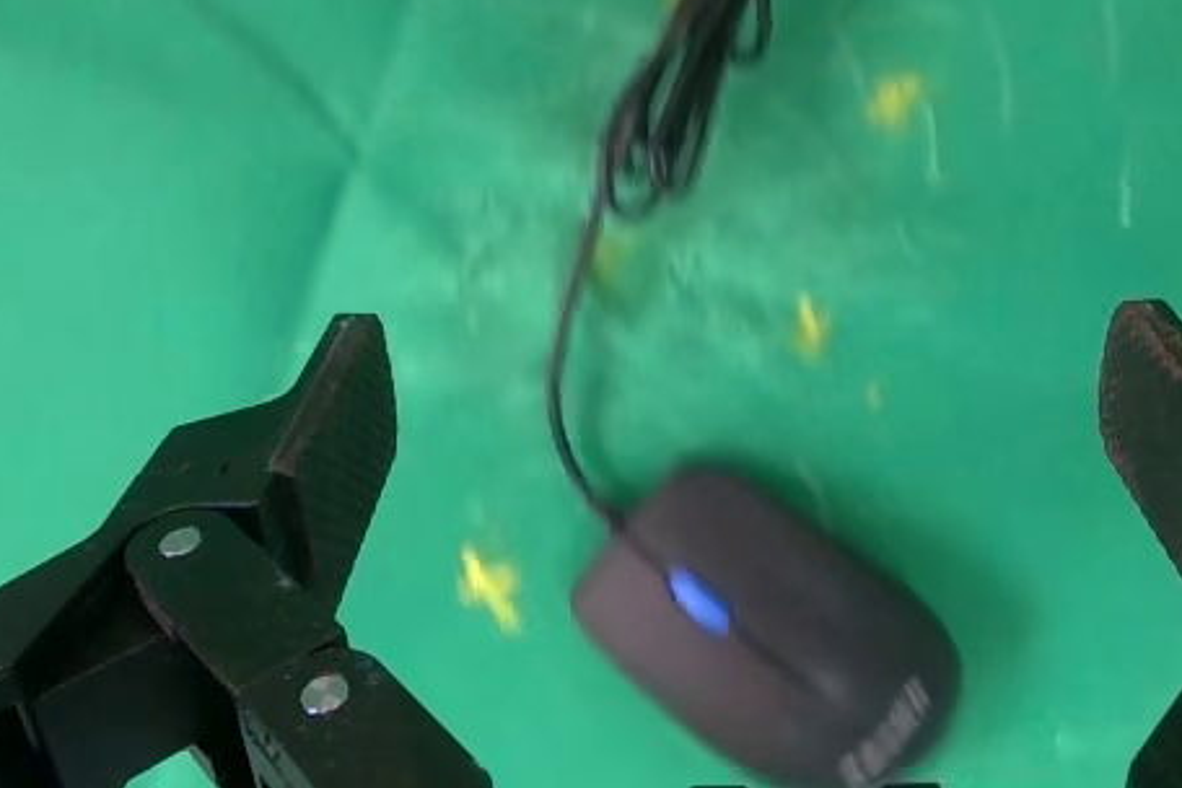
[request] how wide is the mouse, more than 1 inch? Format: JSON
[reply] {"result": true}
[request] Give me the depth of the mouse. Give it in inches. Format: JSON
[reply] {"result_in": 11.3}
